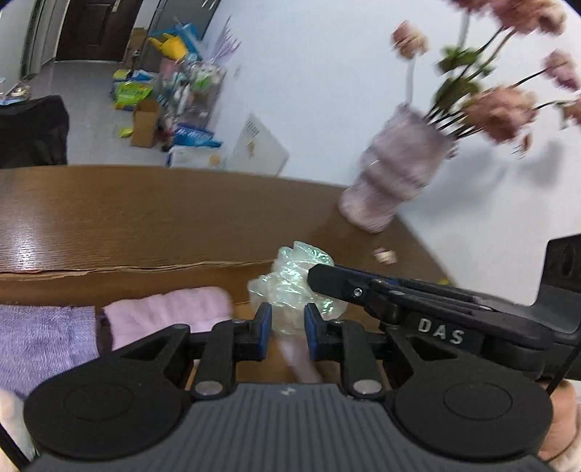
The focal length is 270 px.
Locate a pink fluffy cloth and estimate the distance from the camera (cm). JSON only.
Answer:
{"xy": [167, 312], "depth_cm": 18.3}

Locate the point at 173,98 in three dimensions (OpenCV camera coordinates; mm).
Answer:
(-837, -1030, 1624)

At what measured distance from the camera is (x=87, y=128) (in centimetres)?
151.8

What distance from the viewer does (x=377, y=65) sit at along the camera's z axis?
2.288 ft

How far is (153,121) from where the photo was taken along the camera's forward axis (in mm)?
1534

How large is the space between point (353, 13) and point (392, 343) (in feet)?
3.67

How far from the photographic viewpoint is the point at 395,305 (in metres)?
0.11

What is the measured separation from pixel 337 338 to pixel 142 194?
0.31 meters

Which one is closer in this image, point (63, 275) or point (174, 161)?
point (63, 275)

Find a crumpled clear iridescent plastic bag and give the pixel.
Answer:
[296,281]

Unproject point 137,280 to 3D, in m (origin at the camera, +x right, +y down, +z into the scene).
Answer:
(-0.109, 0.027, 0.172)

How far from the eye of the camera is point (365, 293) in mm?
135

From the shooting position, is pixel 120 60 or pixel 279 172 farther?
pixel 120 60

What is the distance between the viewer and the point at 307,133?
3.181ft

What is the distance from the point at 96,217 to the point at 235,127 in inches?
51.36

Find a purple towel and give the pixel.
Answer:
[44, 337]

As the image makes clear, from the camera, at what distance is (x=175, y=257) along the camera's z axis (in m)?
0.27

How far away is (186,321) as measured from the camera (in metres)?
0.18

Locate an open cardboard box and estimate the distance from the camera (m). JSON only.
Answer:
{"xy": [109, 270], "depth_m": 0.155}

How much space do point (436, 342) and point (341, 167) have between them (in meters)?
0.83

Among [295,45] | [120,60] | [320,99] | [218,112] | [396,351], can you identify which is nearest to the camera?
[396,351]
